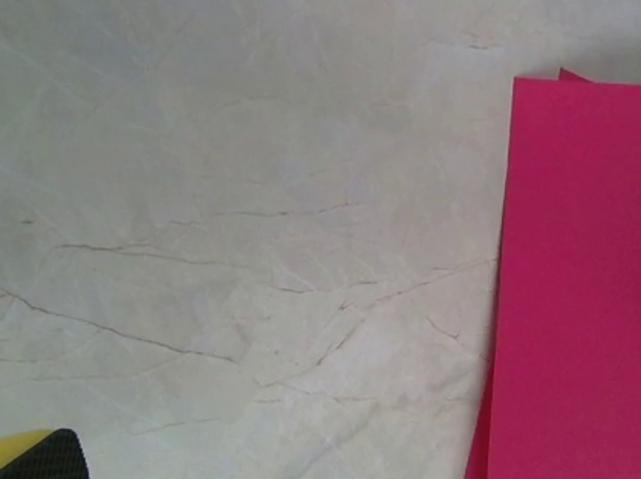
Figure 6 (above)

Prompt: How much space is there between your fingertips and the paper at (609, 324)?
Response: about 155 millimeters

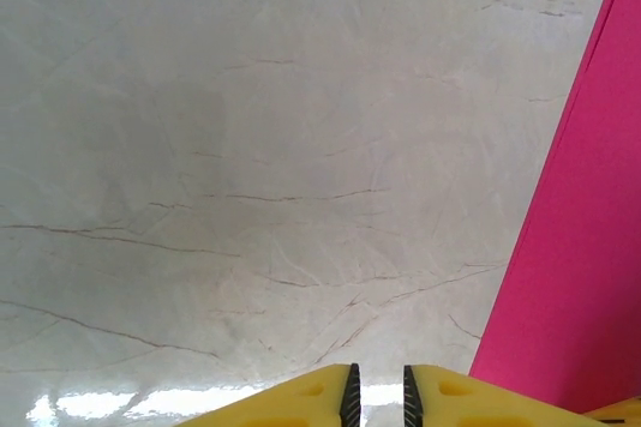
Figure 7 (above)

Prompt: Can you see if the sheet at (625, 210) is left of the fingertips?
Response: no

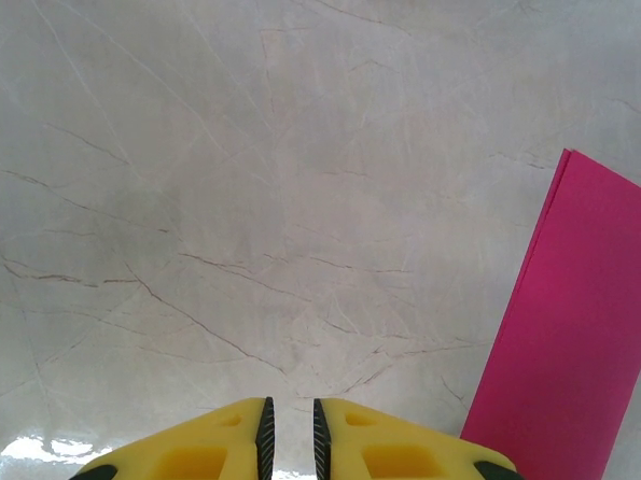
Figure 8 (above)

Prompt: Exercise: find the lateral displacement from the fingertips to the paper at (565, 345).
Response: right: 132 millimeters

